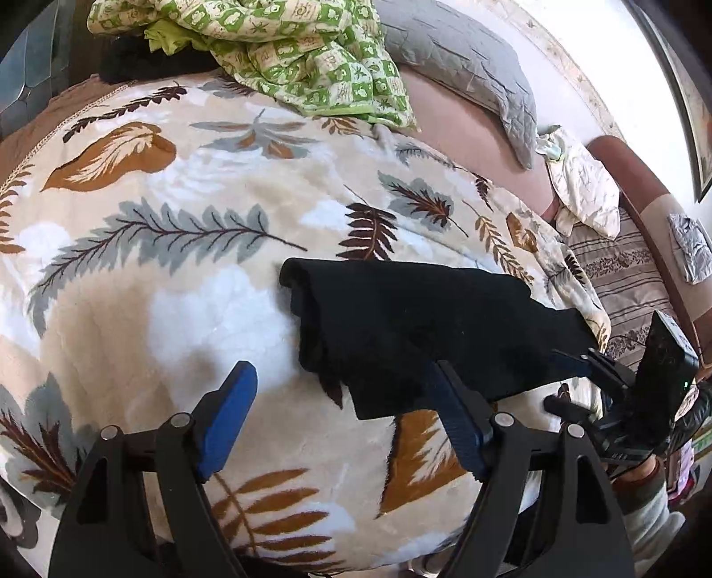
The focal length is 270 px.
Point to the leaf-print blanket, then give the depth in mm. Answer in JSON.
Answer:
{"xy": [178, 249], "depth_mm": 168}

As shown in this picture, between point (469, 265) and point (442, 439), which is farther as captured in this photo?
point (469, 265)

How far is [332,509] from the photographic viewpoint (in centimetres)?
13.1

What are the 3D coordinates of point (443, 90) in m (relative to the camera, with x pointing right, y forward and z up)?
(0.237, 0.478, 0.466)

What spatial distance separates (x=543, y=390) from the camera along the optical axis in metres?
0.27

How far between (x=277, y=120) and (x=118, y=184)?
23.8 centimetres

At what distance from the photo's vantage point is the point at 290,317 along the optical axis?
0.608ft

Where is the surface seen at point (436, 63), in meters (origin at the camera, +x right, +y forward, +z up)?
(0.202, 0.406, 0.482)

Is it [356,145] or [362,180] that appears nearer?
[362,180]

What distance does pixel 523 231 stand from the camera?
505 millimetres

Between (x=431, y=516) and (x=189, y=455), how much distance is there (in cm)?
19.2

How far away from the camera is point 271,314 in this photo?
0.589ft

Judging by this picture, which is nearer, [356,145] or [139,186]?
[139,186]

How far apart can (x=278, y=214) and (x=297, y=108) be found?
0.26m

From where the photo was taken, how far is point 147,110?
233 millimetres

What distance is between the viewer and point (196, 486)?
0.05 metres

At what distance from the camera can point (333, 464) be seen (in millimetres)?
145

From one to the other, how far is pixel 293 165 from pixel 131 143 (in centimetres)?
17.8
